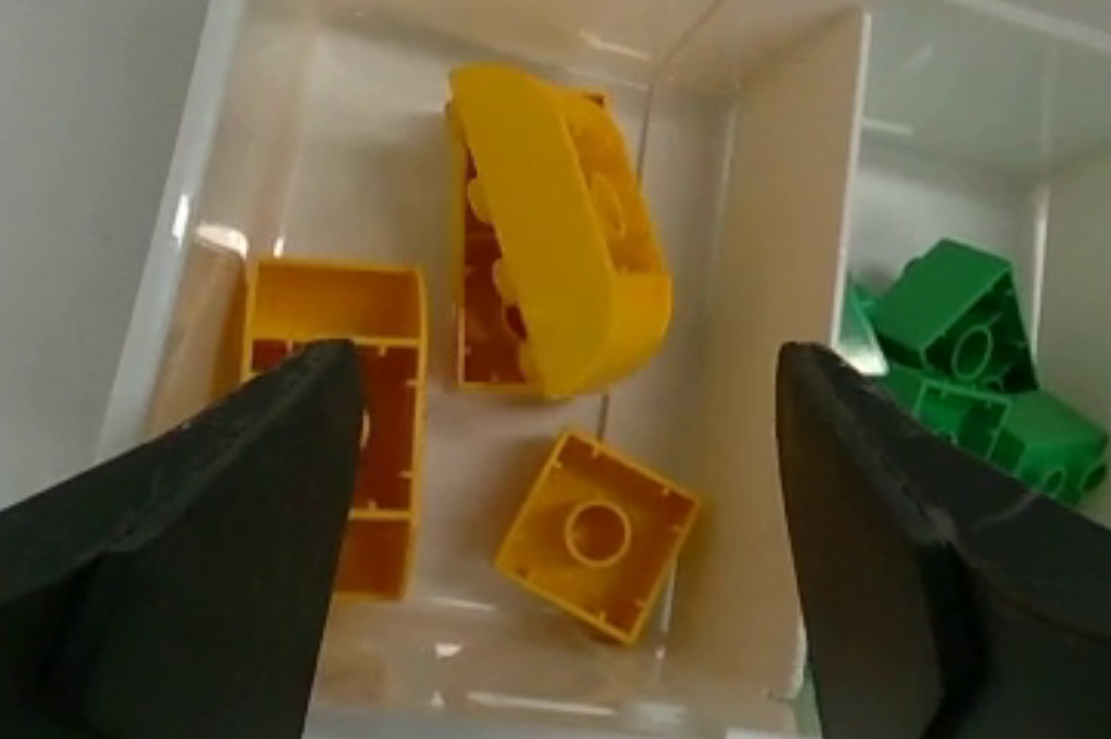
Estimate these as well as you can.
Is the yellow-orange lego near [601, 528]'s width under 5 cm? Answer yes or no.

yes

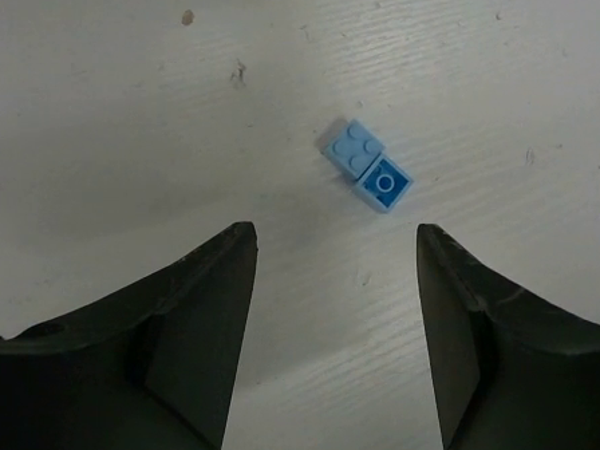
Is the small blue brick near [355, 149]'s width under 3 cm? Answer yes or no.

yes

